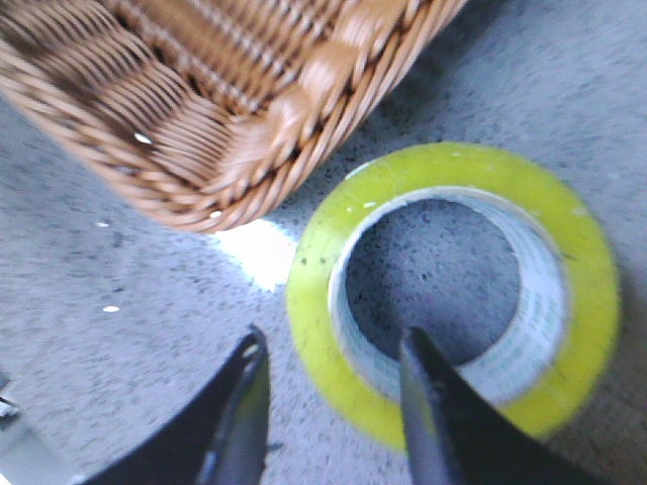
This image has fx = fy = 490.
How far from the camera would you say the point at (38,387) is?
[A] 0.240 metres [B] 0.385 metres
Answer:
A
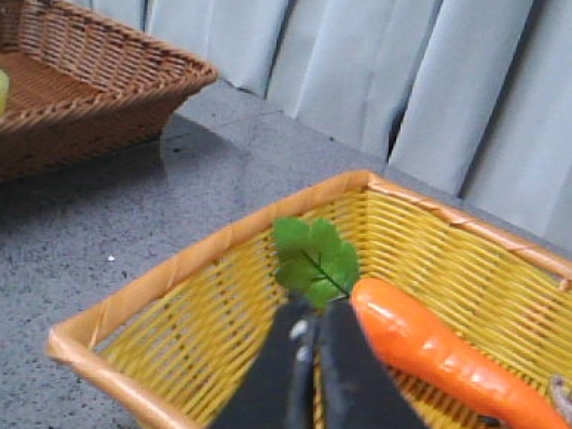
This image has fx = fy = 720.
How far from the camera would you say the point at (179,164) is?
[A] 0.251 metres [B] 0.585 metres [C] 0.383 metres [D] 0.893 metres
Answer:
B
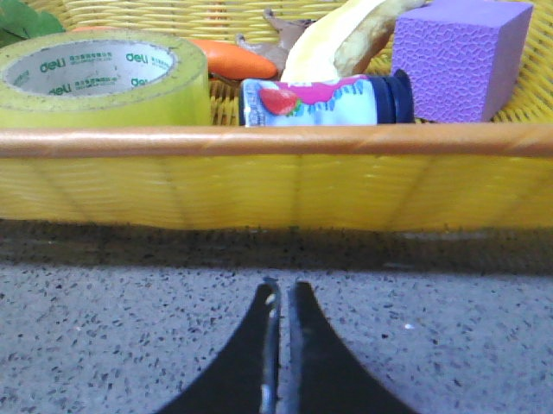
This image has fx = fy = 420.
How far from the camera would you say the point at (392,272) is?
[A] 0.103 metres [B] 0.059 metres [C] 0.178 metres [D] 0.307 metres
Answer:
C
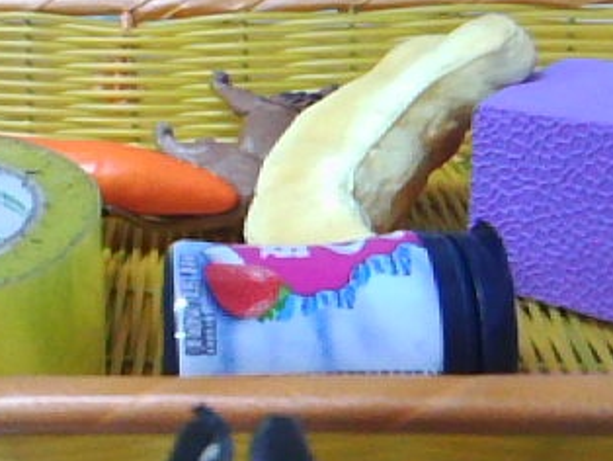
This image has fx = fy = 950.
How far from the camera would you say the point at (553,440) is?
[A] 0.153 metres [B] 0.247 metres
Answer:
A
